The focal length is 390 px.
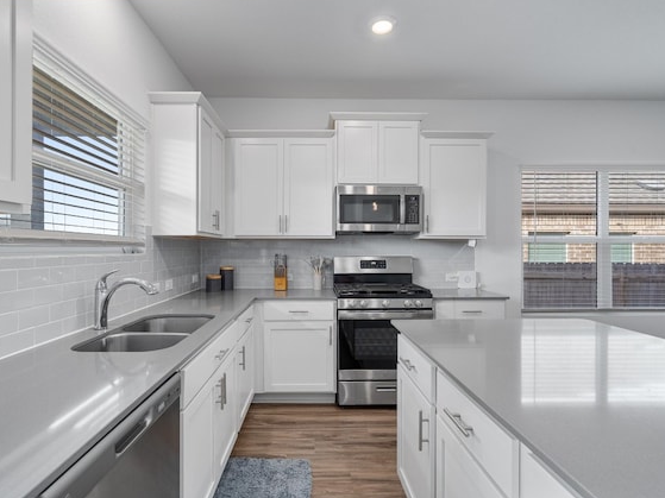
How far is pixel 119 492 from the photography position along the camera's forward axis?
930mm

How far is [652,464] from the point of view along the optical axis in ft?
2.20

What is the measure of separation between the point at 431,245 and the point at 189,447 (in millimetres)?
2905

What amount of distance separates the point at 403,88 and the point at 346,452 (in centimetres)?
297

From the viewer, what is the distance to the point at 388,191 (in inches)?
132

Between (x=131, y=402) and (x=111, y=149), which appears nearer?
(x=131, y=402)

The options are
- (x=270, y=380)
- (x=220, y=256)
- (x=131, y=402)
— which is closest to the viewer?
(x=131, y=402)

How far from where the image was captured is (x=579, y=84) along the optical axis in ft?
11.7

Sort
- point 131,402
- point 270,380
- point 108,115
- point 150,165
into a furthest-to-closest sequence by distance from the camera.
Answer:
point 270,380 → point 150,165 → point 108,115 → point 131,402

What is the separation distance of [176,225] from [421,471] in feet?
6.60

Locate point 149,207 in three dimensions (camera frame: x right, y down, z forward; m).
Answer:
(-1.22, -0.28, 2.54)

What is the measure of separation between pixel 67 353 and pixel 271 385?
193 cm

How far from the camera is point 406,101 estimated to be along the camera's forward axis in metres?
3.80

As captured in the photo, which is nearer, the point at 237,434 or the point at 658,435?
the point at 658,435

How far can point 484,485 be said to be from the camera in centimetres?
102

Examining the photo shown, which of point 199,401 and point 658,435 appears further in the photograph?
point 199,401

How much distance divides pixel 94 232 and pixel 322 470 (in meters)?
1.81

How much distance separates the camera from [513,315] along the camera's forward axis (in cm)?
390

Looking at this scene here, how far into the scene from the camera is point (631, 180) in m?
3.99

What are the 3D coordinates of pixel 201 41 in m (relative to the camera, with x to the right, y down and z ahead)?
(-0.91, -1.45, 2.68)

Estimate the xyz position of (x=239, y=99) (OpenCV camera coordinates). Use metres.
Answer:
(-0.89, -1.43, 3.70)

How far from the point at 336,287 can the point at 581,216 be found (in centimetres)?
251

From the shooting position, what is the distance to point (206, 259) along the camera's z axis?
3663 mm
